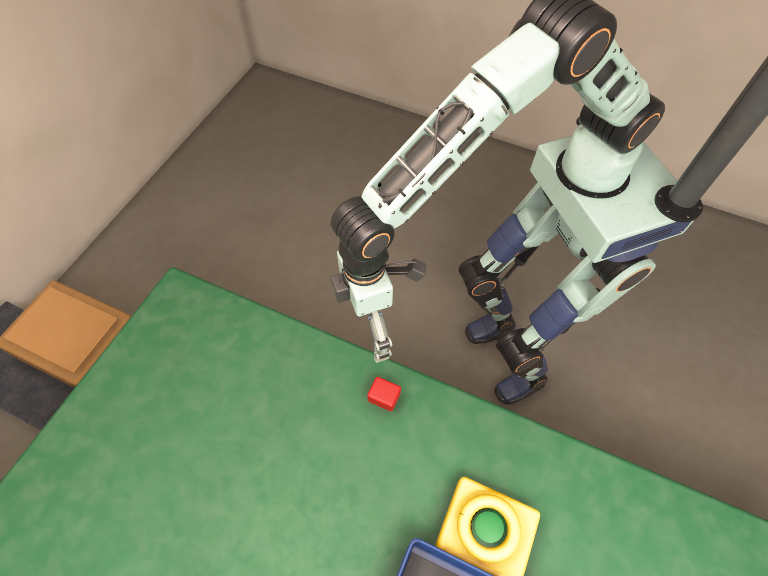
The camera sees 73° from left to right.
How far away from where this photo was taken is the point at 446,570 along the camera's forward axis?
94.9 cm

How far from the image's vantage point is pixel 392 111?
103.14 inches

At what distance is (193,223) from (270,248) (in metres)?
0.371

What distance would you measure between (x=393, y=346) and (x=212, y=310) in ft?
2.879

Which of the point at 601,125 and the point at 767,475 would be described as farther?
the point at 767,475

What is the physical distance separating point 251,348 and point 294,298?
89.8 centimetres

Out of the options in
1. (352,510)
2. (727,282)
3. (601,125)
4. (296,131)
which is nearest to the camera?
(601,125)

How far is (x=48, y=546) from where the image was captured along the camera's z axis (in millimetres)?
972

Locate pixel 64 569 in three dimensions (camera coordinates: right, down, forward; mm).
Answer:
(-585, 516, 953)

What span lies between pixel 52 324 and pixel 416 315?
1.274 metres

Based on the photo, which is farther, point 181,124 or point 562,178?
point 181,124

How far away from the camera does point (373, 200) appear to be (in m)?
0.675

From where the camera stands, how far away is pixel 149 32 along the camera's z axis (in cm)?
207.6

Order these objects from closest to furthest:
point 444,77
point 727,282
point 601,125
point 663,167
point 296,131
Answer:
point 601,125 → point 663,167 → point 727,282 → point 444,77 → point 296,131

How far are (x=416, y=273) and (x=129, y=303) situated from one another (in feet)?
5.392

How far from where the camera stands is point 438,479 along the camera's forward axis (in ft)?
3.405

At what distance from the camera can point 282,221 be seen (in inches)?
89.11

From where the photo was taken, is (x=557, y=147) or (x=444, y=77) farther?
(x=444, y=77)

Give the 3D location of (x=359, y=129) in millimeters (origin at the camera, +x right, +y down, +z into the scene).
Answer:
(-120, -778, 2553)

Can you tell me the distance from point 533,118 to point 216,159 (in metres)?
1.473

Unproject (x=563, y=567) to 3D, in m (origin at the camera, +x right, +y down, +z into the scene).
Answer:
(0.331, 0.516, 0.961)

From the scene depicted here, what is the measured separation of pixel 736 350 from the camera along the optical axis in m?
1.969

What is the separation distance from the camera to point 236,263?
2.151m
